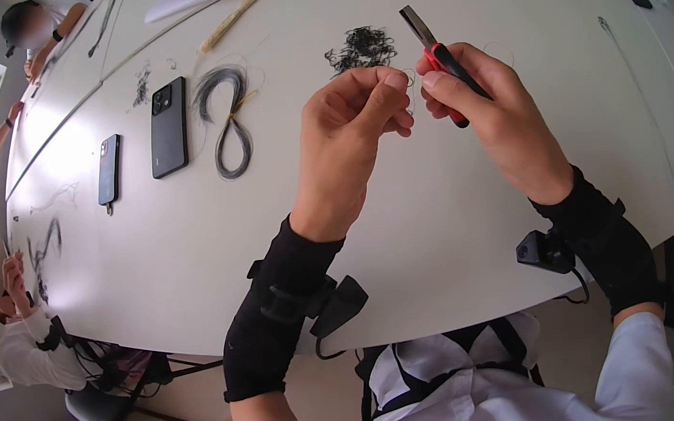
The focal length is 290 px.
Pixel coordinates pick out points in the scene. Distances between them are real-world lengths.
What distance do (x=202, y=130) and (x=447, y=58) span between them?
13.66 inches

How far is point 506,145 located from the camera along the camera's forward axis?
0.162m

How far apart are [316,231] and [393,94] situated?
0.372ft

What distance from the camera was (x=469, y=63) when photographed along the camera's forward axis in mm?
187

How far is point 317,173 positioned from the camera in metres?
0.197

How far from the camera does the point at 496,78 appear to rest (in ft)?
0.561

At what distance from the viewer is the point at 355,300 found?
0.826 feet

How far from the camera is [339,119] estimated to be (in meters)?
0.207

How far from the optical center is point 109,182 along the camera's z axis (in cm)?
42.2

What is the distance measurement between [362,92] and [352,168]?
0.074 metres

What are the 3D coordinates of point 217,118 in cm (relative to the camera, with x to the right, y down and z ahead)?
(-17.3, -13.1, 38.0)

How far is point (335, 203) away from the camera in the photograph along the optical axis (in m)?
0.201

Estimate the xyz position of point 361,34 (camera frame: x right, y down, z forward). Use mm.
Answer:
(32, -236, 340)

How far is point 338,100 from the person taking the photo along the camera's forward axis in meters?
0.214

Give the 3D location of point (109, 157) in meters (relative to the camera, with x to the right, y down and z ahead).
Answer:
(-0.436, -0.098, 0.427)

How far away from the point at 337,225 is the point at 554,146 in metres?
0.172
